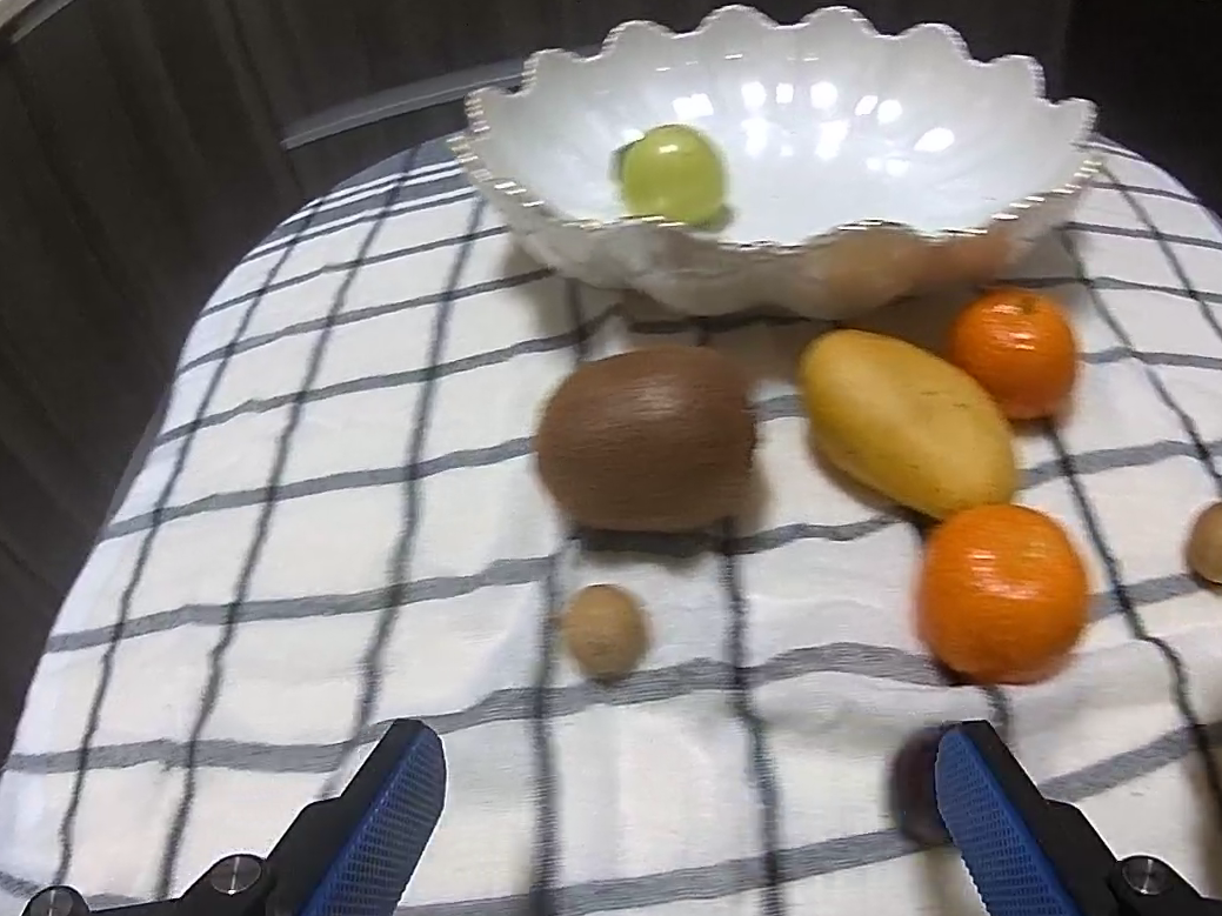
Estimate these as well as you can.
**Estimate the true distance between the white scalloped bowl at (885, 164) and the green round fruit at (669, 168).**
~5.3 inches

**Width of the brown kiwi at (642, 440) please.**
It's about 2.3 inches across.

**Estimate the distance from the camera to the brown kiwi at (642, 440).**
Depth: 7.2 inches.

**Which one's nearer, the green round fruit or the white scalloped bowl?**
The nearer one is the green round fruit.

